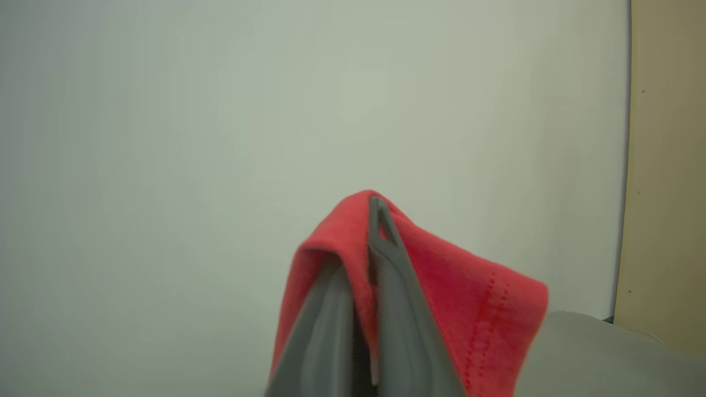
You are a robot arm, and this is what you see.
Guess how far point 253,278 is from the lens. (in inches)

26.5 in from the camera.

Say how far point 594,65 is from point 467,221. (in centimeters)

Somewhere around 64.1 cm.

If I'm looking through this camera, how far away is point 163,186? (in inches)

About 23.3 in.

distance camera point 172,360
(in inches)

That's 25.2 in.

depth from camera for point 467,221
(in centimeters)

81.8 cm or so.

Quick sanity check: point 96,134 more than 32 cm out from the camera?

yes

